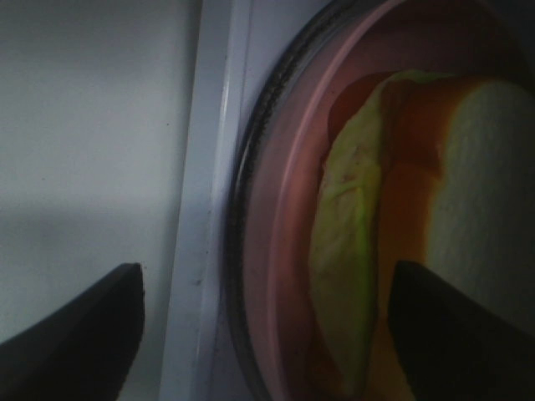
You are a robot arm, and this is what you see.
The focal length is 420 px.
Operator here: in the gripper camera, should I jog up or down to aim at the pink plate at (435, 35)?
Move up in the image.
Relative to the hand, does the pink plate at (435, 35) fall on the left or right?
right
Along the approach direction, how far is the pink plate at (435, 35) past the fingertips? Use cm.
The pink plate at (435, 35) is 10.2 cm ahead.
